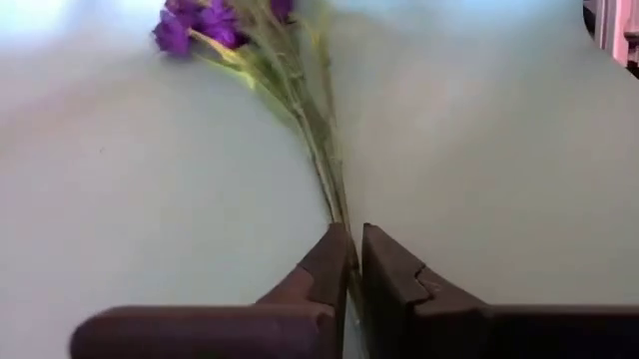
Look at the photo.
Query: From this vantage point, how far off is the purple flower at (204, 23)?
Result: Looks like 21.7 centimeters.
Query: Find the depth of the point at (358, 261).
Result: 9.8 centimeters, roughly.
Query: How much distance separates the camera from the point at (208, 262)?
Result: The camera is 11.4 centimeters from the point at (208, 262).
